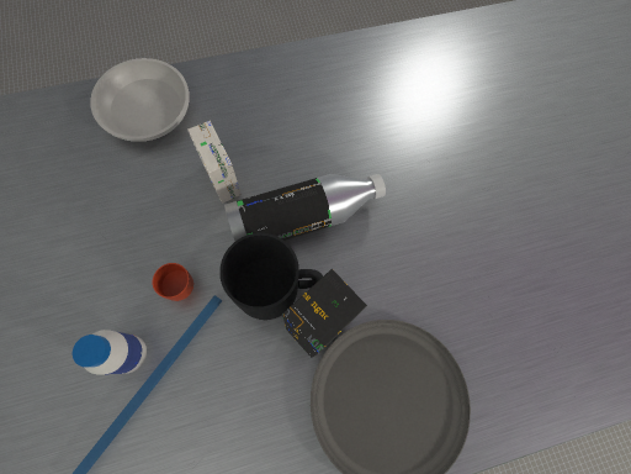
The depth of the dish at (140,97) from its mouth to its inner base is 22 mm.
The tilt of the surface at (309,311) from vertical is 90°.
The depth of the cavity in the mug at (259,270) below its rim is 89 mm.
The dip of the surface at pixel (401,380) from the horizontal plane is 0°.
